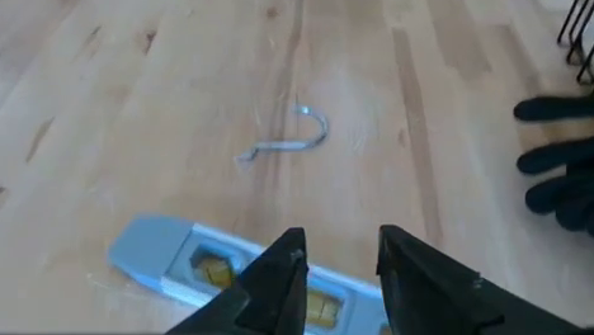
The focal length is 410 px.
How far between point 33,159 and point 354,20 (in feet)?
1.00

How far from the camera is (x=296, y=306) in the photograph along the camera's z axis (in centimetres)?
7.7

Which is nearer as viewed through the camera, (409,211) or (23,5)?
(409,211)

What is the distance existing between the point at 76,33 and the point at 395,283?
38.8 cm

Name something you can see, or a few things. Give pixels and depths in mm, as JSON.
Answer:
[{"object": "silver level bar", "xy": [171, 255], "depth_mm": 223}]

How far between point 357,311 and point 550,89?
0.28 metres

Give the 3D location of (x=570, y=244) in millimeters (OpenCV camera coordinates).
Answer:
(174, 49, 257)

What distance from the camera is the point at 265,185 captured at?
27.5 cm

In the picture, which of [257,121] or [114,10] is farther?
[114,10]

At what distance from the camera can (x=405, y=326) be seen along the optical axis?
3.34 inches

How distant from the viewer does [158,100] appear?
0.32m

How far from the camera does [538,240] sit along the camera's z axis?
25.8cm

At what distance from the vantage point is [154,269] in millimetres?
218

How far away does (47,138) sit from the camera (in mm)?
292

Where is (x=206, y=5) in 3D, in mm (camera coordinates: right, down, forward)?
(-90, -161, 417)

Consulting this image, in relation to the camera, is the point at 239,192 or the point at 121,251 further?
the point at 239,192

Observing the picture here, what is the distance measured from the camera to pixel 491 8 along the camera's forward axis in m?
0.44

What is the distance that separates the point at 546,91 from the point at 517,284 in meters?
0.20
